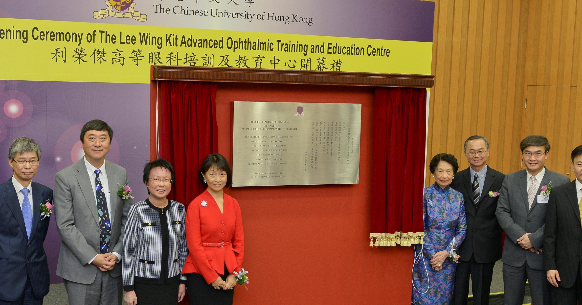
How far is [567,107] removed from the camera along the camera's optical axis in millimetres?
6038

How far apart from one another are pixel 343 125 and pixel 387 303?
1.42m

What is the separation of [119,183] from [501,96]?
15.7ft

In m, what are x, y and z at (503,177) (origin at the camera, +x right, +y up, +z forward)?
(1.62, -0.20, 4.21)

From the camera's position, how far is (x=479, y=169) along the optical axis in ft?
13.8

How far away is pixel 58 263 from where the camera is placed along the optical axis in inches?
123

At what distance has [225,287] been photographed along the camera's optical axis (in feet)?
10.5

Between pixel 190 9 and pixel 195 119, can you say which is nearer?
pixel 195 119

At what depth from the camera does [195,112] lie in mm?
3327

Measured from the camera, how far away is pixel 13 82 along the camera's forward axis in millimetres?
4223

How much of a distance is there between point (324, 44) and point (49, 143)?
2835mm

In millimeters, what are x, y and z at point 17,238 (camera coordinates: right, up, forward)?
(-1579, -495, 2874)

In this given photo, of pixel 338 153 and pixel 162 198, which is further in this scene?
pixel 338 153

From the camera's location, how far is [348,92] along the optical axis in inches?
151

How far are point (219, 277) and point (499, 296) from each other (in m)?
2.87

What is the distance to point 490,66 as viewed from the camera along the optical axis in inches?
249

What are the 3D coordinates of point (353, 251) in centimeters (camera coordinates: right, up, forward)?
(46, -74, 392)

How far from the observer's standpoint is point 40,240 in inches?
118

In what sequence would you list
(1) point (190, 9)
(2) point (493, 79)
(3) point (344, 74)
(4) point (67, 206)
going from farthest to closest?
(2) point (493, 79)
(1) point (190, 9)
(3) point (344, 74)
(4) point (67, 206)

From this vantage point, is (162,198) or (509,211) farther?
(509,211)

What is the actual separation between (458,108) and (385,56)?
1.16 m

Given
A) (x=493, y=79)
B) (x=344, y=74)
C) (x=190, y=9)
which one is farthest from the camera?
(x=493, y=79)

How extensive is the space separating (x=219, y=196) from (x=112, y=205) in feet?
2.21
